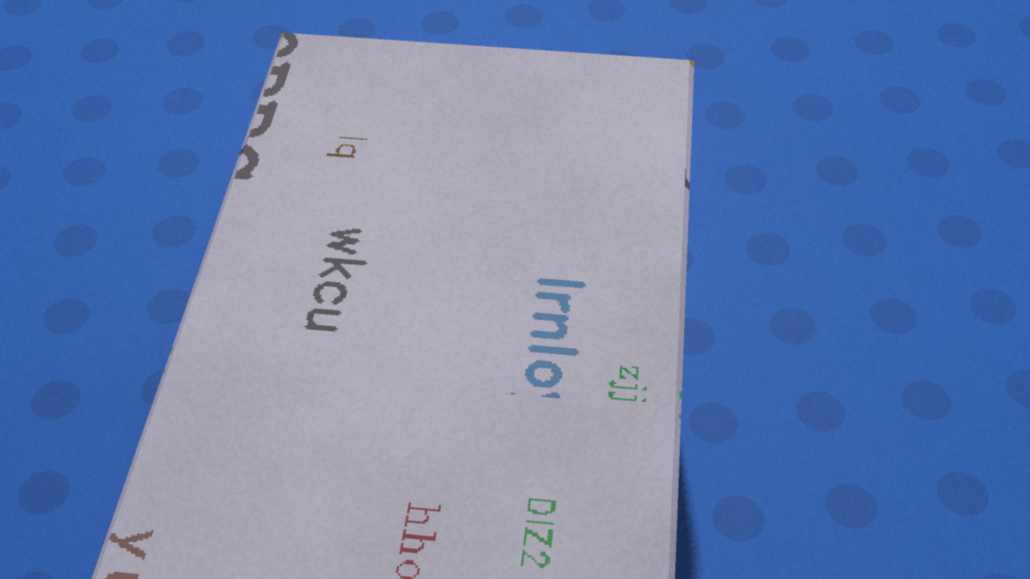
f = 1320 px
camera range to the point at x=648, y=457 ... 0.165 meters.
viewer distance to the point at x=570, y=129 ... 0.203 meters.
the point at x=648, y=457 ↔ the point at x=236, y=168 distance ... 0.078 meters.
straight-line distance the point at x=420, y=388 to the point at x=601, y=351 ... 0.025 meters.
